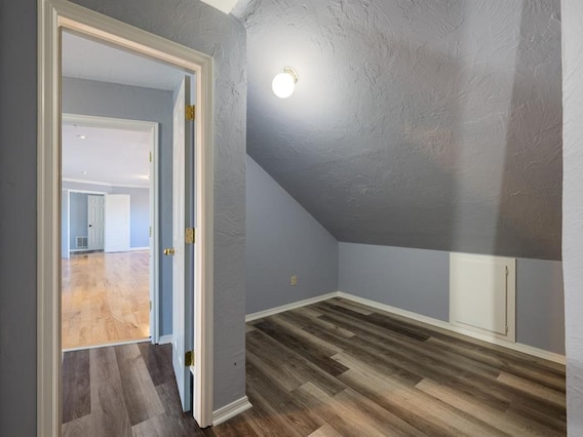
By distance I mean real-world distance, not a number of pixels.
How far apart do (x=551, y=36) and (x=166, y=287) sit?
9.48 feet

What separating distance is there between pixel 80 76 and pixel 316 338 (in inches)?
121

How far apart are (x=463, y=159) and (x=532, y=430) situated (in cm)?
153

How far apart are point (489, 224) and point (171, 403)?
2568 millimetres

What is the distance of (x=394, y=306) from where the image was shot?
3.09 m

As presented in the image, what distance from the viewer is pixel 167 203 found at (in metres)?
2.41

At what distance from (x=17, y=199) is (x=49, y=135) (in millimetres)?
262

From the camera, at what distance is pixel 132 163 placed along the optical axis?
5.47 meters

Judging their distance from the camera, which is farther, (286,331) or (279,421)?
(286,331)

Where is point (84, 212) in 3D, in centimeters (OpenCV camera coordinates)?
(-705, -19, 873)

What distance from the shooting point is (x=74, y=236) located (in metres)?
8.52

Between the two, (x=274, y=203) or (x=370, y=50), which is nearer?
(x=370, y=50)

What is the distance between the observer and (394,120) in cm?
167

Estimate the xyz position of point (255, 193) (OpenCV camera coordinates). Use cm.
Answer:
(-43, -29, 301)

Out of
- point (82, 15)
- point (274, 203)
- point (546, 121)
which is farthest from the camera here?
point (274, 203)

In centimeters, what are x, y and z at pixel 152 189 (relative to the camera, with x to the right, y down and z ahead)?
(-129, -27, 238)

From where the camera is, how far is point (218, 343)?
142 centimetres

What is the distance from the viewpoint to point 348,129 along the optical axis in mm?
1908

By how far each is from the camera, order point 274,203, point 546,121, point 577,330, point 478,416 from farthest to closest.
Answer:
1. point 274,203
2. point 478,416
3. point 546,121
4. point 577,330

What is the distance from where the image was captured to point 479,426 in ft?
4.70

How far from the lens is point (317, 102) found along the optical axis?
6.09 ft

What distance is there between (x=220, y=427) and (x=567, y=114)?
1.85 m

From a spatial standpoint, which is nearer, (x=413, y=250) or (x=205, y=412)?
(x=205, y=412)
